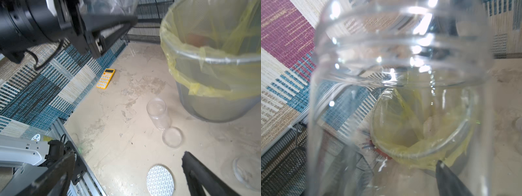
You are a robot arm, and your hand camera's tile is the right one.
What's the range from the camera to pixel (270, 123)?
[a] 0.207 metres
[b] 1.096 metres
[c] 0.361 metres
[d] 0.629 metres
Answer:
[c]
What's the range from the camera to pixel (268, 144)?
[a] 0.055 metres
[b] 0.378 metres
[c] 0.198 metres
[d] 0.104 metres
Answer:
[b]
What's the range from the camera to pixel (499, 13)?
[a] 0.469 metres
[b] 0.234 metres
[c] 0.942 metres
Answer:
[a]
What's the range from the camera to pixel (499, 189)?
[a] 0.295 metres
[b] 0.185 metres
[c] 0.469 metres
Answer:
[a]
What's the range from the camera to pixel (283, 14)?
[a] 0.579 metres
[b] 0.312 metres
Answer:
[b]
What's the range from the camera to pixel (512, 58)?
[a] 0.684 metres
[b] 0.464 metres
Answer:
[b]
